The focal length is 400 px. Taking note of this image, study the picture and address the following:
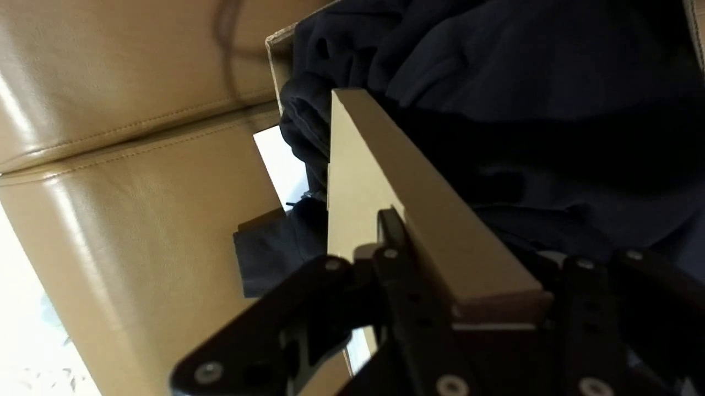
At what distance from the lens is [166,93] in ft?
1.224

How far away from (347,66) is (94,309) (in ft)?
1.080

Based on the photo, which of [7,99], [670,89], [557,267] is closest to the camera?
[557,267]

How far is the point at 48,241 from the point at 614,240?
1.495 ft

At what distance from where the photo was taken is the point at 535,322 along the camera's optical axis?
0.095 metres

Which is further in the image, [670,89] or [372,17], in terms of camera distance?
[372,17]

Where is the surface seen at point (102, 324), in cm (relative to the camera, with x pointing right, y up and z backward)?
(-24.3, -12.1, -39.0)

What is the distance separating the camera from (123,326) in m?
0.387

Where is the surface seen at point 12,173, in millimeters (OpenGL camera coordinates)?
(-307, 23, -362)

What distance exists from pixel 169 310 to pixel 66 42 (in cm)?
24.9

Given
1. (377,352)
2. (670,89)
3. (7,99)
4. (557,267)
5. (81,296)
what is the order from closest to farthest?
(377,352) → (557,267) → (670,89) → (7,99) → (81,296)

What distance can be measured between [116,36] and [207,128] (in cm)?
10.5

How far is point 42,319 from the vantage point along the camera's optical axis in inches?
35.43

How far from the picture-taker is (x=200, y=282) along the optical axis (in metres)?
0.402

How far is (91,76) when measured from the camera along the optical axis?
0.336 metres

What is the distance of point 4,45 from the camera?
305 millimetres

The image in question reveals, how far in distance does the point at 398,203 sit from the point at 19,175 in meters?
0.371

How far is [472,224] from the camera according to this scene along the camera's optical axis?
137mm

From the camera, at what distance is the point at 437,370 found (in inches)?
2.85

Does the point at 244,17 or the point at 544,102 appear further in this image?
the point at 244,17

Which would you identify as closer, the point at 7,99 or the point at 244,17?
the point at 7,99

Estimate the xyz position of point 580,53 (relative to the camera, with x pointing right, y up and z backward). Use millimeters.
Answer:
(120, 78, -215)

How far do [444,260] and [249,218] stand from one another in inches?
13.11
